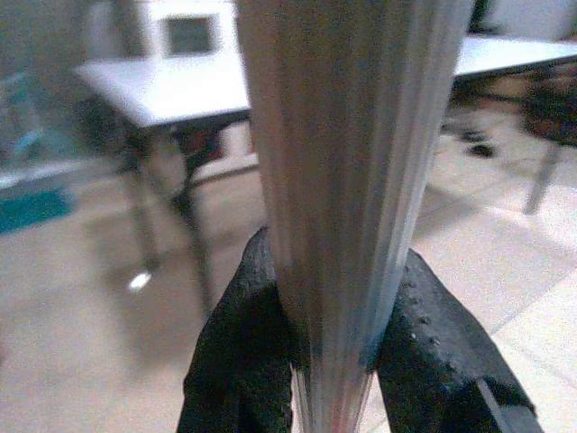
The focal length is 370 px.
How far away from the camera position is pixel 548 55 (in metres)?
1.042

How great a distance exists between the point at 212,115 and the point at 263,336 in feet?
1.871

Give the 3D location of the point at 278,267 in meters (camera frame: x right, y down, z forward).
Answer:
(-0.002, 0.009, 0.063)

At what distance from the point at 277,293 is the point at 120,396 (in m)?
1.006

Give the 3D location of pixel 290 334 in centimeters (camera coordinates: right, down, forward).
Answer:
(0.0, 2.2, 7.0)

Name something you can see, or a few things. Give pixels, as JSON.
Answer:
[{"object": "broom pole", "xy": [347, 181]}]

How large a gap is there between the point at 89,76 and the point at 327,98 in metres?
0.980

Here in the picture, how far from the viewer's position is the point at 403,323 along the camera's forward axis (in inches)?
2.62

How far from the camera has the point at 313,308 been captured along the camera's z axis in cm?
6.1

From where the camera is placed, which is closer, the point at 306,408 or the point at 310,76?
the point at 310,76

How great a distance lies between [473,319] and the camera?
66mm

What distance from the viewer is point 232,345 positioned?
6.2 cm

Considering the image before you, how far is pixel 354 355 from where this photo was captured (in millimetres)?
68

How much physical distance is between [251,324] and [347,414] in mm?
47

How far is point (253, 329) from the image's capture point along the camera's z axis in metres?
0.064

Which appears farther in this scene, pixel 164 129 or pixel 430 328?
pixel 164 129

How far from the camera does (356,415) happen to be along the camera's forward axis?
99 mm

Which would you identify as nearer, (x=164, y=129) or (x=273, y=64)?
(x=273, y=64)
